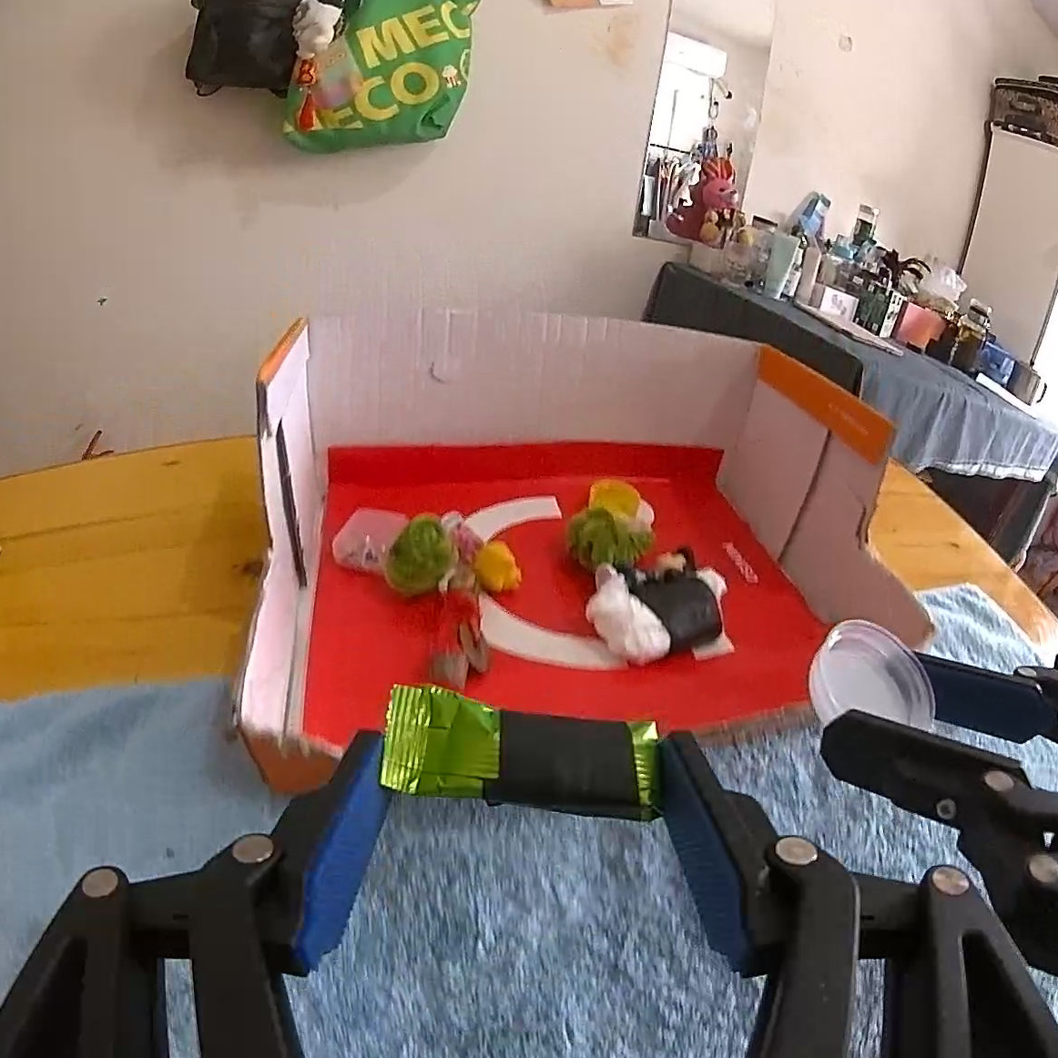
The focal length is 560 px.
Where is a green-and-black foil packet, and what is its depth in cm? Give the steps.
Pixel: (449, 747)
Edges: (385, 735), (657, 769)
Span in pixels = √((657 - 385)² + (769 - 735)²) = 274 px
Actual span ≈ 5.8 cm
Depth = focal length × actual span / span in pixels = 560 × 5.8 / 274 = 11.9 cm
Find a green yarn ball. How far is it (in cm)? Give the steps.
Pixel: (423, 554)
Edges: (396, 591), (443, 528)
Span in pixels = √((443 - 396)² + (591 - 528)²) = 79 px
Actual span ≈ 3.5 cm
Depth = focal length × actual span / span in pixels = 560 × 3.5 / 79 = 24.8 cm
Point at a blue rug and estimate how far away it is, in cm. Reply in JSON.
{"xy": [524, 985], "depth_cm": 14.2}
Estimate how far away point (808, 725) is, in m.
0.225
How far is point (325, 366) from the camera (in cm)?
27.2
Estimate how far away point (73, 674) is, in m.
0.204
